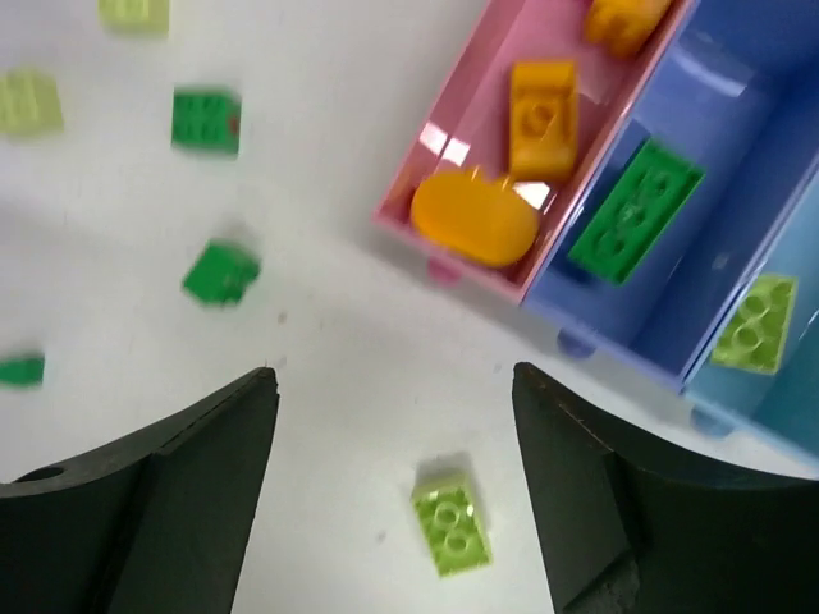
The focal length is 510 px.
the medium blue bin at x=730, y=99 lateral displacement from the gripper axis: Right by 6.8 inches.
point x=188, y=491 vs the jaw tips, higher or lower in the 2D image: Lower.
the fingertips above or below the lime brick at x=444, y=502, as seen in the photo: Above.
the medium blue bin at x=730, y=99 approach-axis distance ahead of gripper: 6.7 inches.
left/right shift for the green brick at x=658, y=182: Right by 4.8 inches.
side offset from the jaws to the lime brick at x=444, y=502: Right by 0.9 inches.
